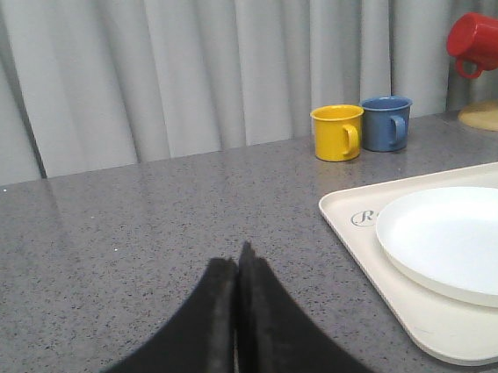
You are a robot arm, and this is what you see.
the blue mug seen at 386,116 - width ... 6.3 centimeters
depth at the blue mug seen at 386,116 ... 62.8 centimeters
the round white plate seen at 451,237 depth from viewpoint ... 42.1 centimeters
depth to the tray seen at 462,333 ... 31.5 centimeters
